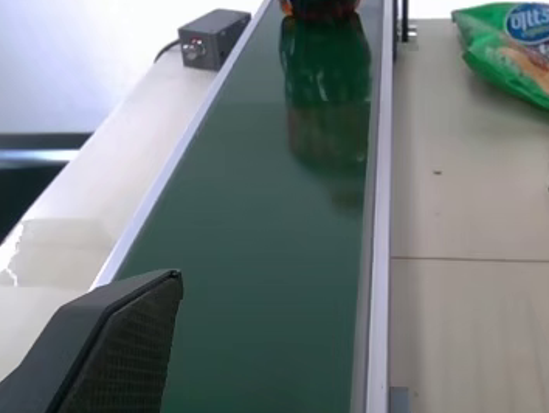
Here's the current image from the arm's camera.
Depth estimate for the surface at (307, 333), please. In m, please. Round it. approx. 0.18 metres
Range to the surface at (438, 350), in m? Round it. approx. 0.26 metres
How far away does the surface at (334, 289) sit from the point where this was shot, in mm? approx. 190 millimetres
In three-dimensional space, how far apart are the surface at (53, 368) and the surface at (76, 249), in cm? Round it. approx. 30 centimetres
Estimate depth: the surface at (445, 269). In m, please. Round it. approx. 0.30 metres
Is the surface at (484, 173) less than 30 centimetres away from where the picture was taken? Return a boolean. false
